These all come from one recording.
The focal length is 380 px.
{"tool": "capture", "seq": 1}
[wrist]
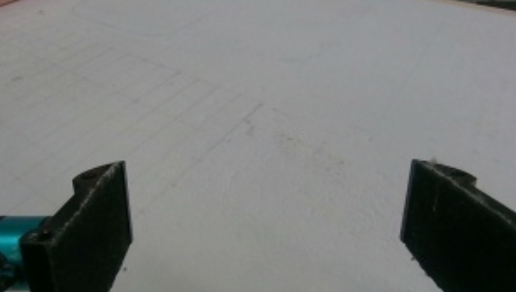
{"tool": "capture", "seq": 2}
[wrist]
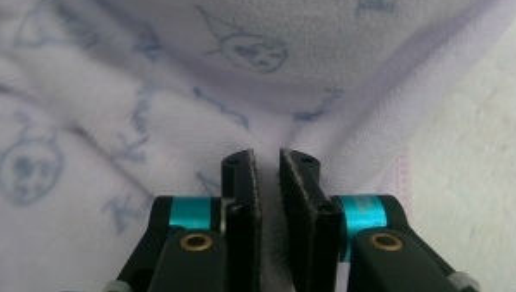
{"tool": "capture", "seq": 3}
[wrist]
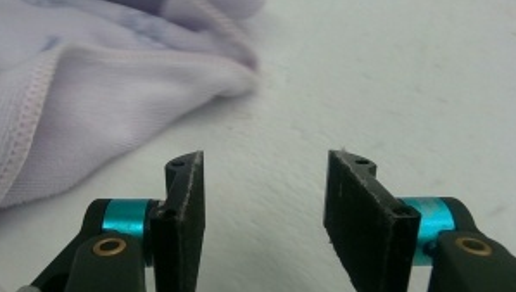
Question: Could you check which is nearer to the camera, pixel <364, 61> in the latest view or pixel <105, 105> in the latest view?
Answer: Pixel <105, 105> in the latest view.

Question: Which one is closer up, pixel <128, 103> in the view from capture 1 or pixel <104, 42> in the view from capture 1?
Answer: Pixel <128, 103> in the view from capture 1.

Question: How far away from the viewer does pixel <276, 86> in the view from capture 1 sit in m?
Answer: Approx. 0.284 m.

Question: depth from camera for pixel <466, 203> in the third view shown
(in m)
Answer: Approx. 0.150 m.

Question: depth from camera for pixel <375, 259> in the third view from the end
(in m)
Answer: Approx. 0.175 m.

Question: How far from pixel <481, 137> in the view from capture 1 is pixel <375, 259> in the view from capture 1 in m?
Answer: Approx. 0.126 m.

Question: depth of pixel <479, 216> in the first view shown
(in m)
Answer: Approx. 0.077 m.

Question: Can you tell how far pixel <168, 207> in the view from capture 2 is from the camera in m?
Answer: Approx. 0.079 m.

